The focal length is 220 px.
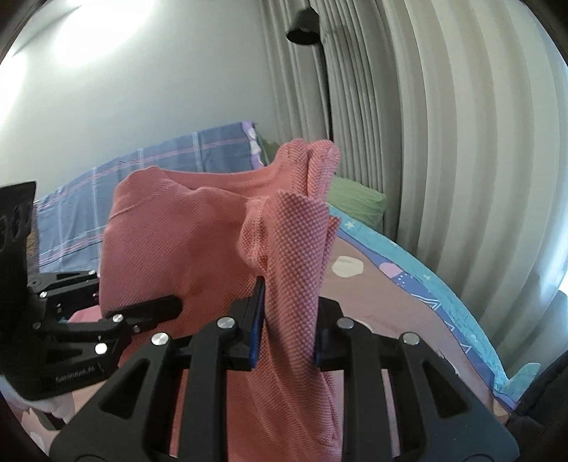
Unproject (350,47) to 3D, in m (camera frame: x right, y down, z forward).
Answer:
(0.246, -0.666, 0.587)

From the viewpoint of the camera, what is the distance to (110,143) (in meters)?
0.883

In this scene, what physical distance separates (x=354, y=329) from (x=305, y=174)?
8.5cm

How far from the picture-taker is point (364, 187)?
698mm

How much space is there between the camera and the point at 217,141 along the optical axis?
104.8 cm

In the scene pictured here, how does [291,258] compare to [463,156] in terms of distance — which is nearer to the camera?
[291,258]

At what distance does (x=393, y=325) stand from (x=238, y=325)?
0.312 metres

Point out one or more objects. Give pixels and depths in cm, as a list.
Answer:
- garment [199, 248]: 14.3 cm
- green pillow [355, 202]: 66.4 cm

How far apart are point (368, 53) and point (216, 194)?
76.1 cm

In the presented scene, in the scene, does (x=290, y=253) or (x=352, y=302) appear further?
(x=352, y=302)

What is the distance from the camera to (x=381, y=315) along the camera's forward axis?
0.317 metres

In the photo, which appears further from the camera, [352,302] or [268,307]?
[352,302]

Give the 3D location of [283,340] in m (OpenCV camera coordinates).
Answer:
(0.000, 0.048, 0.082)

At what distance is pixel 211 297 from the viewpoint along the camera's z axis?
0.459 ft

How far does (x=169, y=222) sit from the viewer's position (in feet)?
0.432

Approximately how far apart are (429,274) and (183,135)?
128.7 cm

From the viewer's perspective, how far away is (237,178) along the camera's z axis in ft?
0.571

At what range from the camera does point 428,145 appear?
22.20 inches
